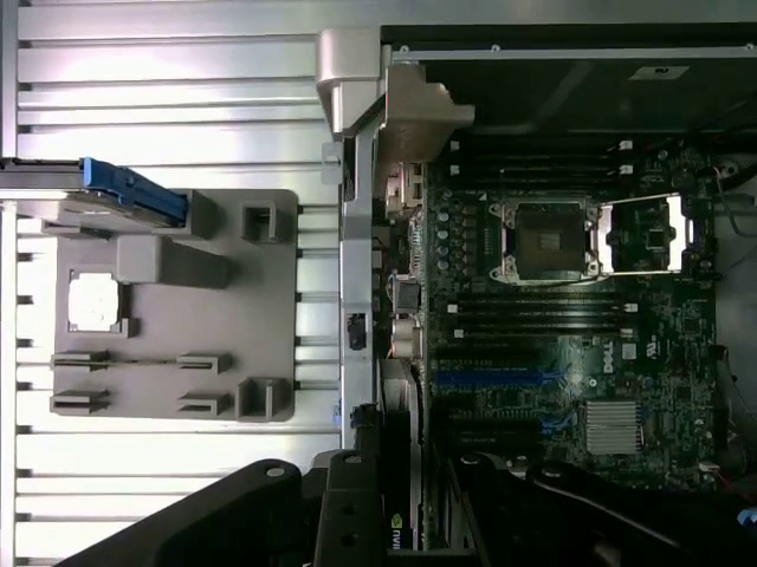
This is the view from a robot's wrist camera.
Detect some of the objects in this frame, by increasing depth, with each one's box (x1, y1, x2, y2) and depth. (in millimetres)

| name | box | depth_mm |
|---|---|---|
| silver heatsink | [585, 400, 641, 455] | 389 |
| green computer motherboard | [415, 136, 719, 490] | 396 |
| open computer chassis | [318, 26, 756, 528] | 397 |

